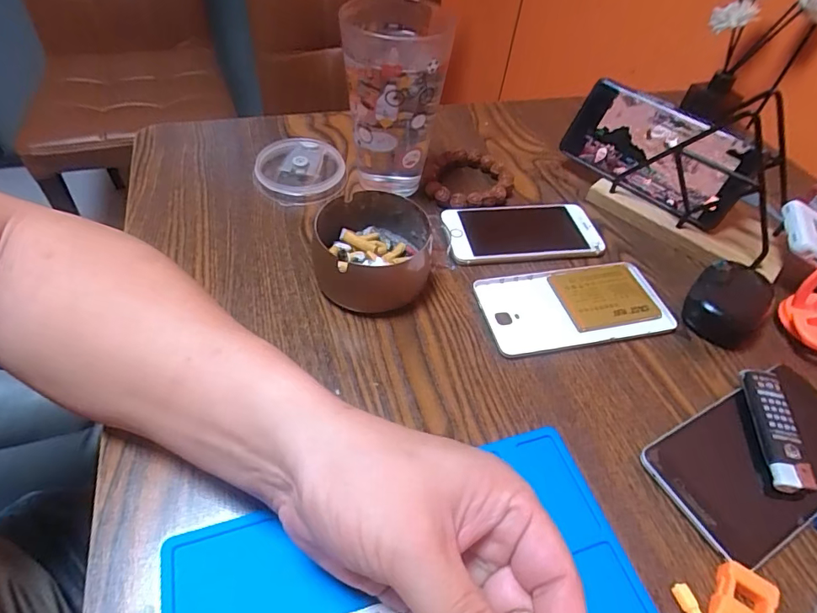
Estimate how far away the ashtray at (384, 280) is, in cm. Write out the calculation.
Edge pixels: (371, 190), (371, 314)
Physical span ≈ 9.4 cm
Apparent span = 314 − 190 = 124 px
Focal length ≈ 480 px
Distance = focal length × physical span ÷ apparent span = 480 × 9.4 ÷ 124 = 36.4 cm
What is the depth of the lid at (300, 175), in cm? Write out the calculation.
Edge pixels: (253, 171), (346, 171)
Physical span ≈ 8.6 cm
Apparent span = 346 − 253 = 93 px
Distance = focal length × physical span ÷ apparent span = 480 × 8.6 ÷ 93 = 44.4 cm
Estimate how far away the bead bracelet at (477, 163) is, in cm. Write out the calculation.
Edge pixels: (424, 179), (513, 179)
Physical span ≈ 8.5 cm
Apparent span = 513 − 424 = 89 px
Distance = focal length × physical span ÷ apparent span = 480 × 8.5 ÷ 89 = 45.8 cm
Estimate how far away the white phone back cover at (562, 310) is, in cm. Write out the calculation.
Edge pixels: (486, 322), (658, 295)
Physical span ≈ 13.5 cm
Apparent span = √((658 − 486)² + (322 − 295)²) = 174 px
Distance = focal length × physical span ÷ apparent span = 480 × 13.5 ÷ 174 = 37.2 cm
